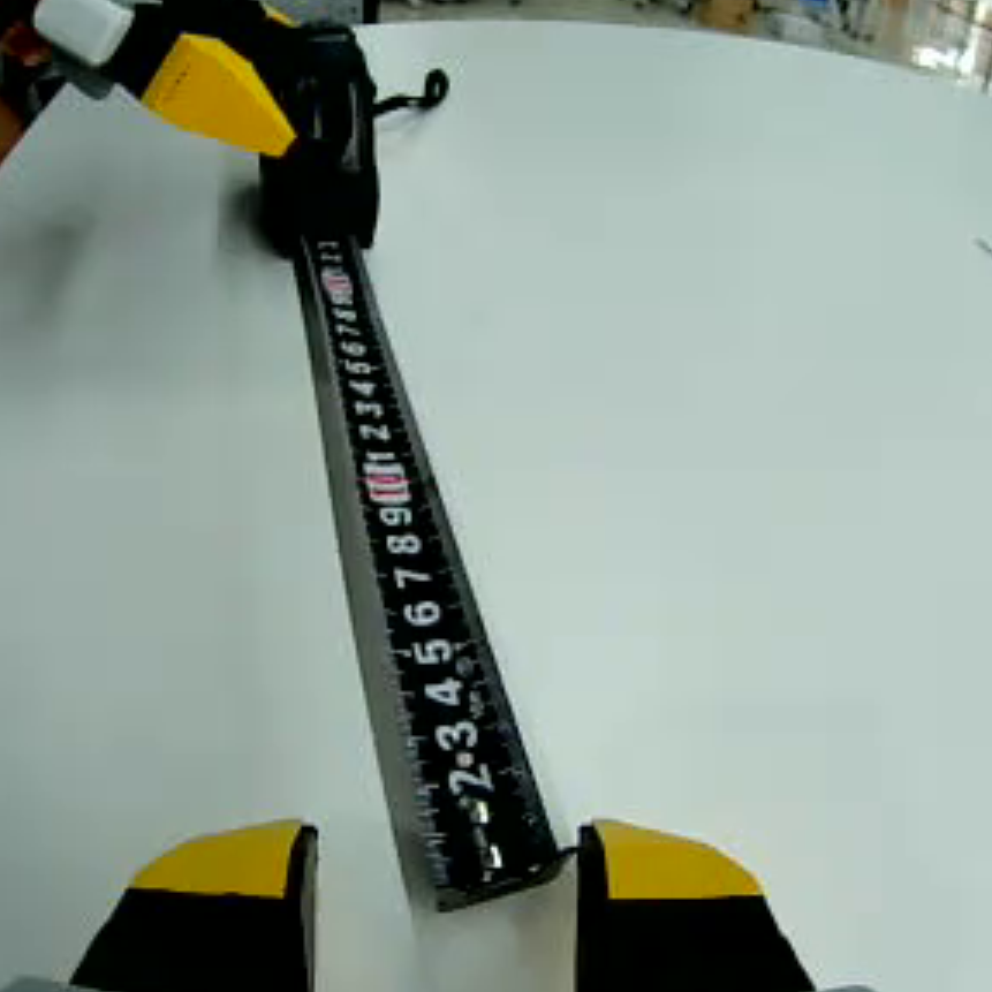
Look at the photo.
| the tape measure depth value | 0.12 metres. |
